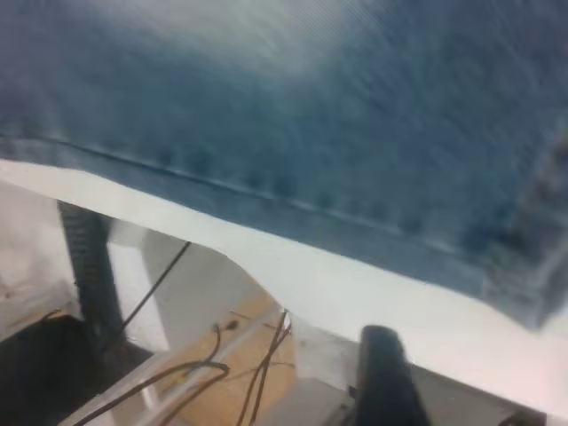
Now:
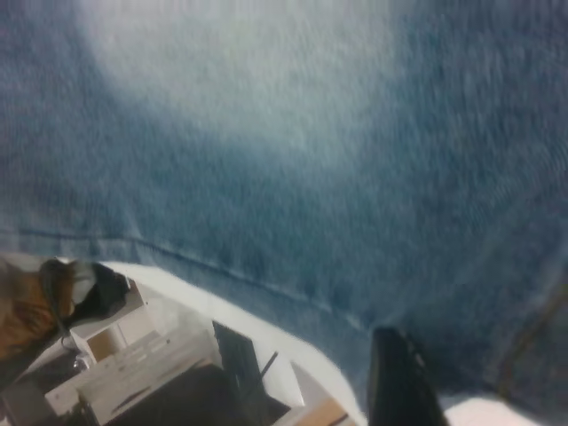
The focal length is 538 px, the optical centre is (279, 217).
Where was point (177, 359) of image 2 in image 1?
[29, 309]
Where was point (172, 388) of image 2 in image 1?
[24, 337]
